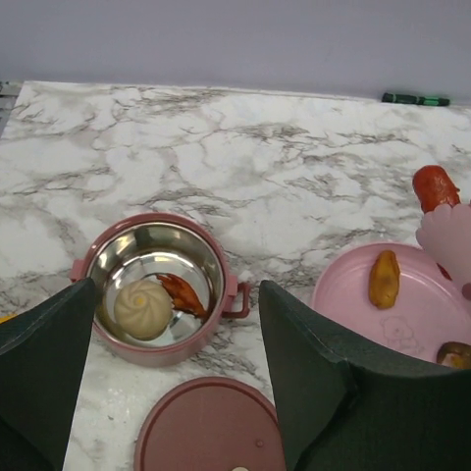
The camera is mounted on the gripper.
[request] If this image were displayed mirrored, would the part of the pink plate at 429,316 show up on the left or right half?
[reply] Left.
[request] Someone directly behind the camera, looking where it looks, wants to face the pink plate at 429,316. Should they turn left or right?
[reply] Right.
